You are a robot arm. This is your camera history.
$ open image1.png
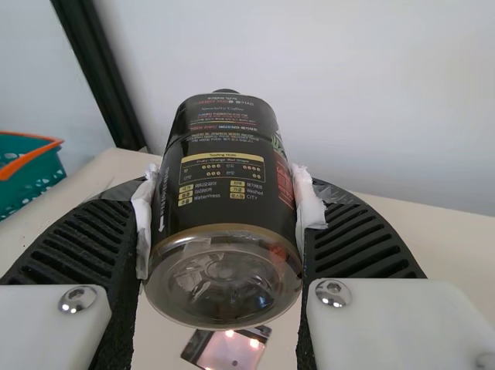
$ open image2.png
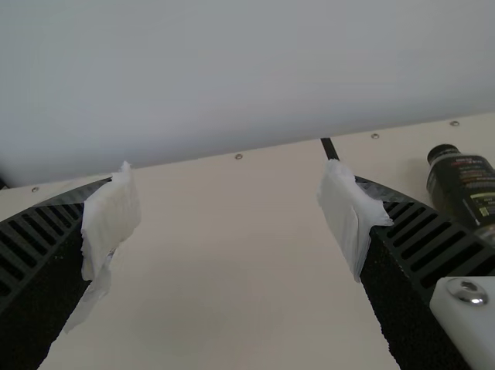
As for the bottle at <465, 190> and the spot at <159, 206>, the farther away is the spot at <159, 206>.
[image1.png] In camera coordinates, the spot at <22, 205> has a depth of 45.9 cm.
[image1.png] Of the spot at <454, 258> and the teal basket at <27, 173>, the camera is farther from the teal basket at <27, 173>.
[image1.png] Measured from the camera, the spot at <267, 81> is 38.2 cm away.
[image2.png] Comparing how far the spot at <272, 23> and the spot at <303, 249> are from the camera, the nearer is the spot at <303, 249>.
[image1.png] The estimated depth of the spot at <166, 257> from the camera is 9.0 cm.
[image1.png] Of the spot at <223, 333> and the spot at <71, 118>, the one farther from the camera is the spot at <71, 118>.
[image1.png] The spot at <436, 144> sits 33.5 cm from the camera.
